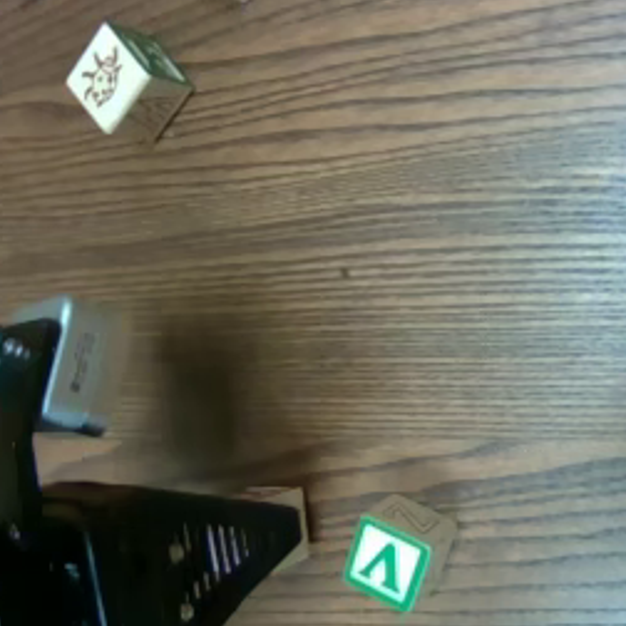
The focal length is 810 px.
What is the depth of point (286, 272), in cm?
32.9
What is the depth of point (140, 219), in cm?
35.4
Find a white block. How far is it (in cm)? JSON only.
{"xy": [132, 88], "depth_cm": 30.7}
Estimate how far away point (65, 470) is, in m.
0.40
